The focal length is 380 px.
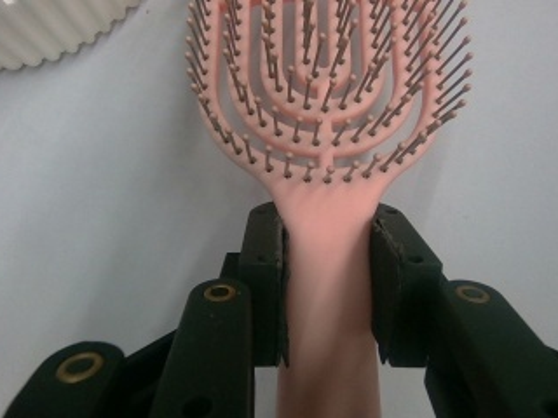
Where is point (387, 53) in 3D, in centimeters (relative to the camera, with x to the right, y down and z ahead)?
(2.6, -3.7, 8.9)

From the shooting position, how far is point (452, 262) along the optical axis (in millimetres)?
130

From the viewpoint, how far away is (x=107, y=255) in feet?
0.43

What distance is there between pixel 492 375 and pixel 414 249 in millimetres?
29

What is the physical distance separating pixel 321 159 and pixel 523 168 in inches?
3.90

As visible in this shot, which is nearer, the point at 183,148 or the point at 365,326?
the point at 365,326

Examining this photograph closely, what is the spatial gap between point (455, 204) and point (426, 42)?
0.07 metres

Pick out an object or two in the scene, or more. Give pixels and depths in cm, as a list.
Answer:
- bristle rows (330, 79): 8.4 cm
- handle (330, 262): 8.1 cm

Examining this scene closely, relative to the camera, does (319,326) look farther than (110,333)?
No

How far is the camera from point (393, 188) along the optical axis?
0.444 feet

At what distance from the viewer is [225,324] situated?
6.2 cm

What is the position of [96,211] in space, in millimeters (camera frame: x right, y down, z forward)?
(-64, 1, 135)

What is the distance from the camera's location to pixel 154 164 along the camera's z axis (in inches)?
5.44

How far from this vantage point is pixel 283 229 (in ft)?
0.28

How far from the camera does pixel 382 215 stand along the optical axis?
8.9 centimetres

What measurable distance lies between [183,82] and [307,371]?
11.3cm

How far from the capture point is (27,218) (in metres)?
0.14
